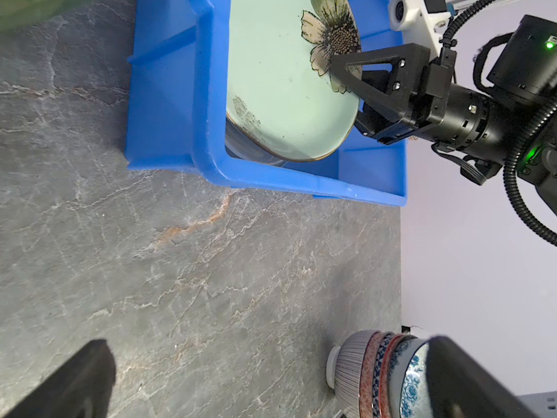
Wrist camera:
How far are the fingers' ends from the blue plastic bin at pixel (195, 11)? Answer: 5.8 inches
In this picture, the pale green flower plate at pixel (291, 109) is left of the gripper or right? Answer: right
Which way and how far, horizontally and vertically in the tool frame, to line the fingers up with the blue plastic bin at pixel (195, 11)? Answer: left 1.2 inches, up 3.1 inches
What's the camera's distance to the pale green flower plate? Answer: 11.8 inches
